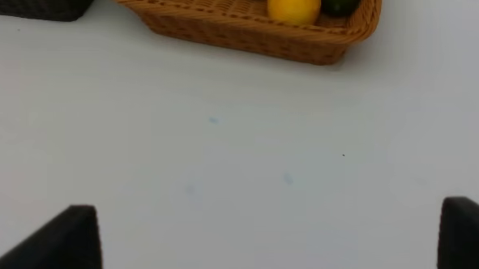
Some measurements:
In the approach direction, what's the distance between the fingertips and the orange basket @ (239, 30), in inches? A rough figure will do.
Around 17 inches forward.
